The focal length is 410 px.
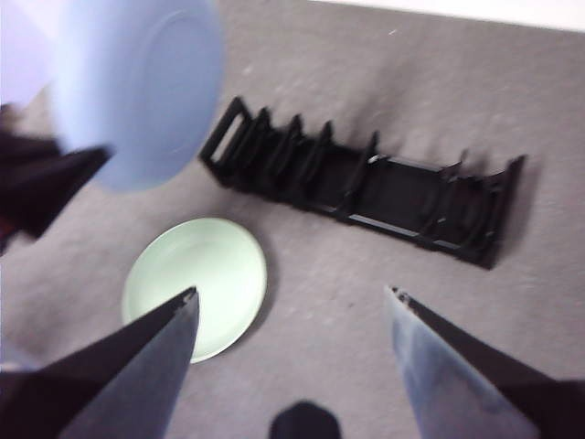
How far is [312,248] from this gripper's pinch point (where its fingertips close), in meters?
0.428

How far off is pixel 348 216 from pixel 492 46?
369 mm

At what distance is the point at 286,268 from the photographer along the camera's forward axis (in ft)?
1.827

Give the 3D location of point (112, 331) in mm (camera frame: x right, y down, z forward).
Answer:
(-258, 157, 571)

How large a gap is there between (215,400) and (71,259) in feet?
1.075

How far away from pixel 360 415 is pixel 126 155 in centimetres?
36.2

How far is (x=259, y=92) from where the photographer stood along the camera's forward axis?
0.715 metres

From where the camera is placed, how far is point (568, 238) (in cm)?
49.3

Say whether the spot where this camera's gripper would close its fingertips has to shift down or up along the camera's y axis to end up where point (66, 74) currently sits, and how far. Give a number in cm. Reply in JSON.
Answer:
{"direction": "up", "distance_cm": 13.1}

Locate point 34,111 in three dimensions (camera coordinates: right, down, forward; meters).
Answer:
(-0.528, -0.213, 0.823)

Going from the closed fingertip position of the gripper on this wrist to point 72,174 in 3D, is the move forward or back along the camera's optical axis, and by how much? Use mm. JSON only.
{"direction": "forward", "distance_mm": 184}

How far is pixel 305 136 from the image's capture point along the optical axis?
2.064 feet

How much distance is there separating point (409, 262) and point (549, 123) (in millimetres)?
278

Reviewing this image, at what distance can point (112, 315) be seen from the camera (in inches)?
22.91

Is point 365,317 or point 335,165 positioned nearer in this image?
point 365,317

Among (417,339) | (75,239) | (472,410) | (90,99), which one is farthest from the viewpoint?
(75,239)

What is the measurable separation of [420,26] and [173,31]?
0.497 metres

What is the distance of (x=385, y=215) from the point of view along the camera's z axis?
1.803ft

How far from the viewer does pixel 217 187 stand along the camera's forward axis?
0.646 metres

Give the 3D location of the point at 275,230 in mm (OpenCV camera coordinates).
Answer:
(-35, 18, 587)

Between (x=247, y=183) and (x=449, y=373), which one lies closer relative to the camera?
(x=449, y=373)

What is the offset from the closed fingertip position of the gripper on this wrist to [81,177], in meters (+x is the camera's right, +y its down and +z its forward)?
(-0.170, -0.057, 0.190)

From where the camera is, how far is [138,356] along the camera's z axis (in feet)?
0.283

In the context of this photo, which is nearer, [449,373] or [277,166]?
[449,373]

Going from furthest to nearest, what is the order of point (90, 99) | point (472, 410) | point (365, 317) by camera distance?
point (365, 317) > point (90, 99) > point (472, 410)

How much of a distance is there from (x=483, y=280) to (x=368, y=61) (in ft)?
1.326

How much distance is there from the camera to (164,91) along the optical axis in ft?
1.197
